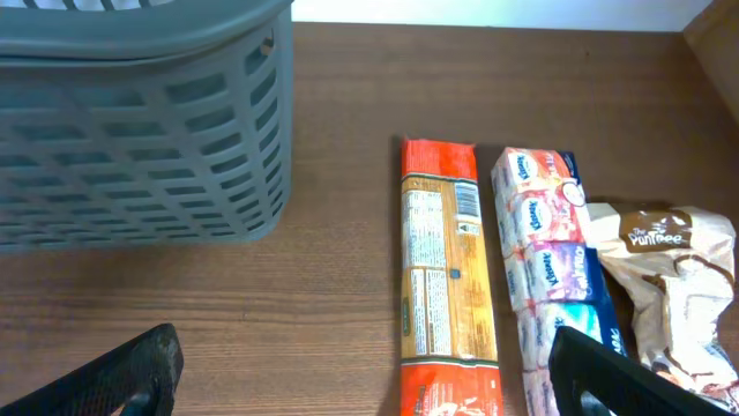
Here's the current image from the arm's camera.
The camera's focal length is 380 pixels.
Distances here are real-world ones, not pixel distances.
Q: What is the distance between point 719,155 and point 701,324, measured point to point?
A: 26 centimeters.
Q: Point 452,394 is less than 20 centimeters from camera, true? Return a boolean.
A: False
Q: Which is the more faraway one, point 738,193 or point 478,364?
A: Point 738,193.
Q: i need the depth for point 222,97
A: 17 centimeters.
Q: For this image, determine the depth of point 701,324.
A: 34 centimeters.
